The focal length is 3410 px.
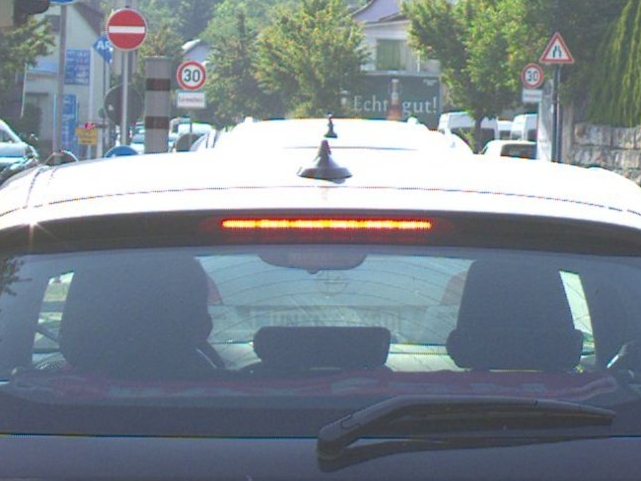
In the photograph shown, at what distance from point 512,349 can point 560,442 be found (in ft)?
2.82

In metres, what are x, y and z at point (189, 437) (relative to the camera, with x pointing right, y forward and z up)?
(-0.19, 4.99, -0.29)

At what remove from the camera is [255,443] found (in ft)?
16.3

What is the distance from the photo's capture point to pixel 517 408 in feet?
17.9

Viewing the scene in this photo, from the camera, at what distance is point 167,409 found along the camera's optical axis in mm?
5336

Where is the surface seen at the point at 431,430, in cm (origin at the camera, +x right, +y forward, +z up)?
(16, 500, -28)

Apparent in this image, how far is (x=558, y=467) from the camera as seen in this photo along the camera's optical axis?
195 inches

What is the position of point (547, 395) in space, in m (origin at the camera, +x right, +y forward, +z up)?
(0.35, 5.34, -0.24)

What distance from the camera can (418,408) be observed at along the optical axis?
211 inches

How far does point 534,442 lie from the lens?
501 centimetres

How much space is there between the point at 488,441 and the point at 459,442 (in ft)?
0.31

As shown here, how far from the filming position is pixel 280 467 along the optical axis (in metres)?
4.94

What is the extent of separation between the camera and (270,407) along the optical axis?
526 cm

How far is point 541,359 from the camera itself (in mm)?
5421
